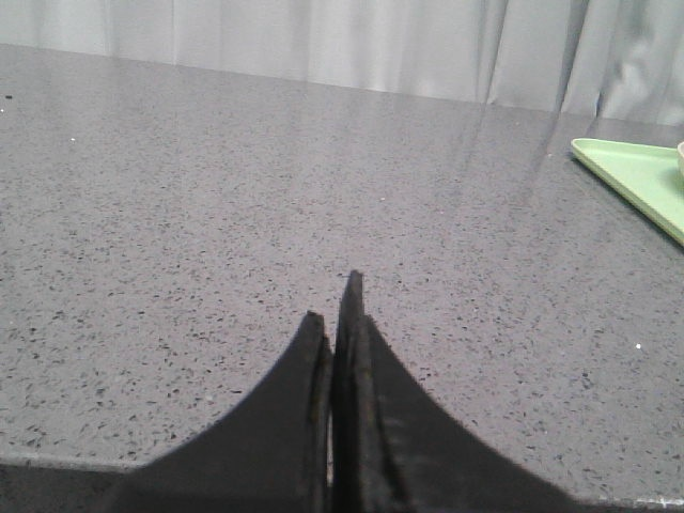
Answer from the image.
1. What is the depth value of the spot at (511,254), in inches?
13 inches
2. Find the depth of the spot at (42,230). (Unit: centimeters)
30 centimeters
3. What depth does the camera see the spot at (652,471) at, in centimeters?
19 centimeters
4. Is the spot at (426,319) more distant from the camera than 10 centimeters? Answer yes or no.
yes
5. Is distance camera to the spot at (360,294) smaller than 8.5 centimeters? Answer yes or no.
no
